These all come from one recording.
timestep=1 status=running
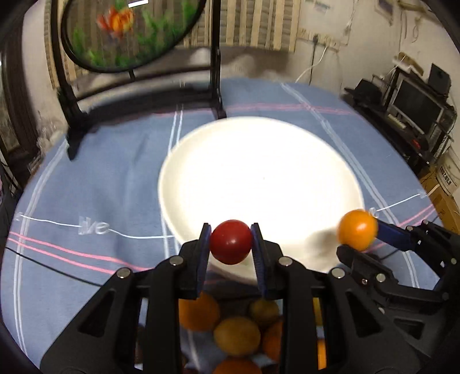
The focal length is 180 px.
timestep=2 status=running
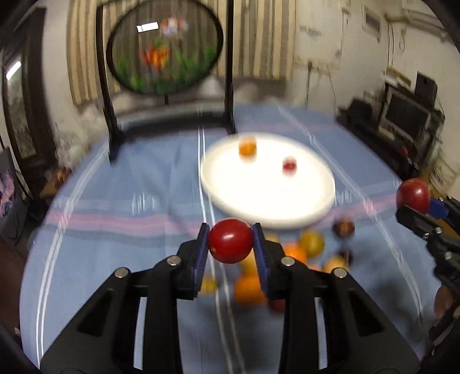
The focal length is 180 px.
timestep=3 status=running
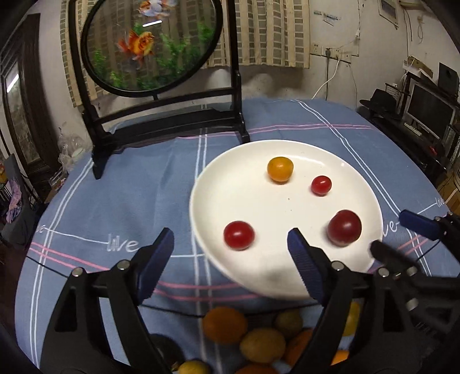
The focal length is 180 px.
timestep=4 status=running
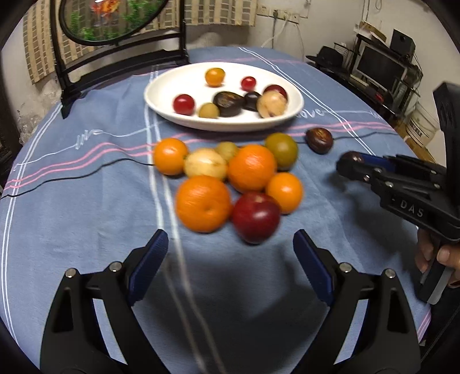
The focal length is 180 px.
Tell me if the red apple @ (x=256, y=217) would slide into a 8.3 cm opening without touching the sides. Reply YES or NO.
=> YES
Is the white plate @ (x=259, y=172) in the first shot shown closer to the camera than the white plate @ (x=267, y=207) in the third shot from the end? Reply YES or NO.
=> YES
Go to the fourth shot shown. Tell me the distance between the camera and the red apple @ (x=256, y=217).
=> approximately 11.8 cm
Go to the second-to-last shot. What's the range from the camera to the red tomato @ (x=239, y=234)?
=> approximately 16.9 cm
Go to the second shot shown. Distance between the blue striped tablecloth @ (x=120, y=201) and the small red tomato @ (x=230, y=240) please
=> approximately 27.3 cm
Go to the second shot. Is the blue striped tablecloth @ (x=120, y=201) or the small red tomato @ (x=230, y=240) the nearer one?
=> the small red tomato
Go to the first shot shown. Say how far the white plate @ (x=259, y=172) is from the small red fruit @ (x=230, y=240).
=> approximately 14.8 cm
